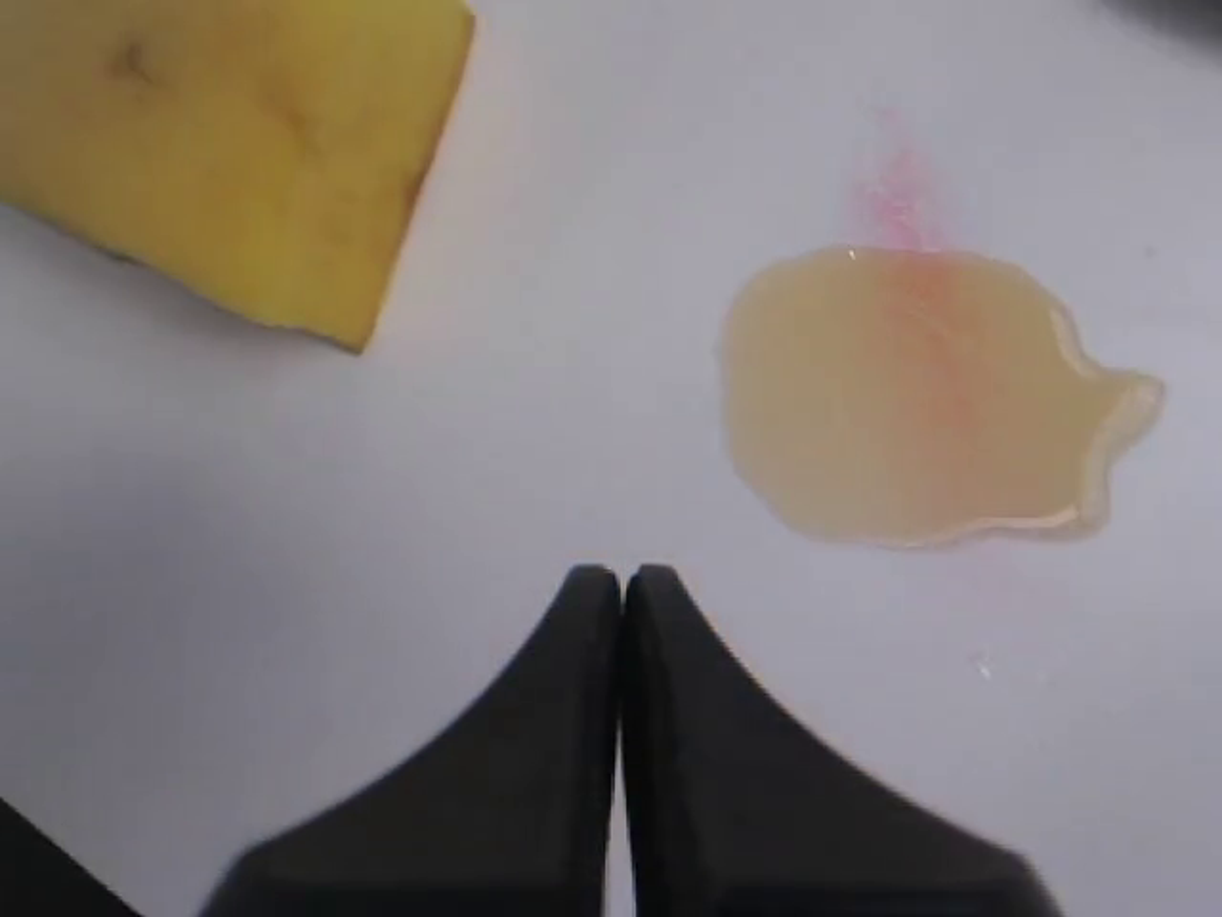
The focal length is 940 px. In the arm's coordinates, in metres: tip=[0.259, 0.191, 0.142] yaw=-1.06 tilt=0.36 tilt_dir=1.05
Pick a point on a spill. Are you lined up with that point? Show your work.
Spill: pixel (913, 396)
Where the gripper would land: (705, 511)
Offset right in the image: about 0.056 m
Offset up in the image: about 0.034 m
Image right, in the arm's axes = (cos(yaw), sin(yaw)) = (cos(-1.06), sin(-1.06)) = (0.489, -0.872)
Image up, in the arm's axes = (-sin(yaw), cos(yaw)) = (0.872, 0.489)
Move = offset right * image right + offset up * image up = 0.056 * (0.489, -0.872) + 0.034 * (0.872, 0.489) = (0.057, -0.032) m
New position = tip + move = (0.259, 0.191) + (0.057, -0.032) = (0.316, 0.159) m
Distance to move = sqrt(0.057^2 + (-0.032)^2) = 0.065 m
Lined up (within 0.02 m)? 0.065 >= 0.02, so no
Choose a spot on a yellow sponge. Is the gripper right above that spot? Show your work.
Yellow sponge: pixel (239, 144)
Where the gripper would land: (705, 511)
Offset right in the image: about -0.110 m
Offset up in the image: about 0.092 m
Image right, in the arm's axes = (cos(yaw), sin(yaw)) = (cos(-1.06), sin(-1.06)) = (0.489, -0.872)
Image up, in the arm's axes = (-sin(yaw), cos(yaw)) = (0.872, 0.489)
Move = offset right * image right + offset up * image up = -0.110 * (0.489, -0.872) + 0.092 * (0.872, 0.489) = (0.026, 0.141) m
New position = tip + move = (0.259, 0.191) + (0.026, 0.141) = (0.285, 0.332) m
Distance to move = sqrt(0.026^2 + 0.141^2) = 0.143 m
Lined up (within 0.02 m)? 0.143 >= 0.02, so no
